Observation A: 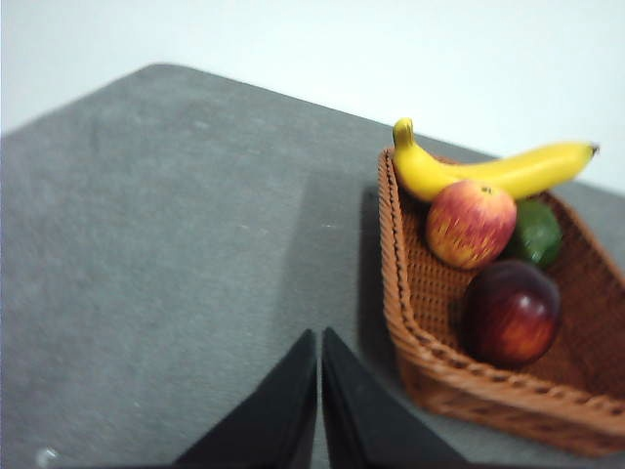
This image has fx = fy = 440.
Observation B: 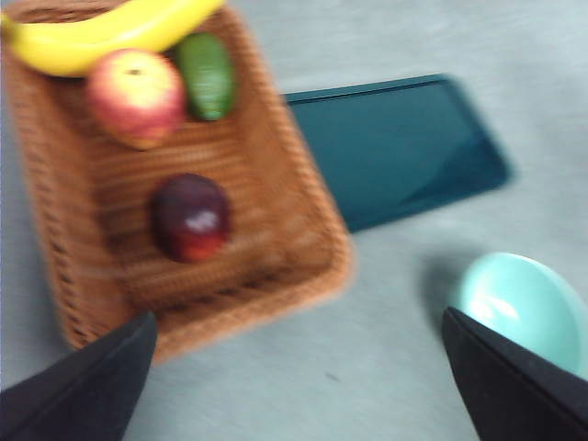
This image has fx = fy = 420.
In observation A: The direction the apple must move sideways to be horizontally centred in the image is left.
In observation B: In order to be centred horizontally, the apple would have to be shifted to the right.
